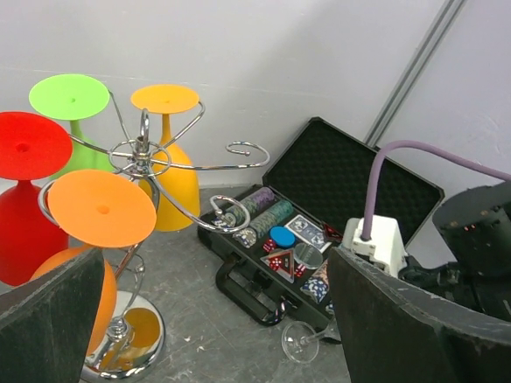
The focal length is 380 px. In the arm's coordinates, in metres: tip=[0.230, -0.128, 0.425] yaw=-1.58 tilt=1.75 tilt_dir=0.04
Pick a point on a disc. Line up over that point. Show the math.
Disc: at (17, 142)
Going straight down, the gripper lands: below the picture
Offset right in the picture ≈ -0.145 m
Offset up in the picture ≈ 0.161 m
Picture right, in the arm's axes = (cos(yaw), sin(yaw)) = (cos(-1.58), sin(-1.58)) = (-0.009, -1.000)
Picture up, in the arm's axes = (-sin(yaw), cos(yaw)) = (1.000, -0.009)
Move = offset right * picture right + offset up * picture up = -0.145 * (-0.009, -1.000) + 0.161 * (1.000, -0.009) = (0.162, 0.144) m
Goal = tip + move = (0.230, -0.128) + (0.162, 0.144) = (0.392, 0.016) m
Length of the move = sqrt(0.162^2 + 0.144^2) = 0.217 m
Already lined up (within 0.02 m)? 0.217 >= 0.02, so no
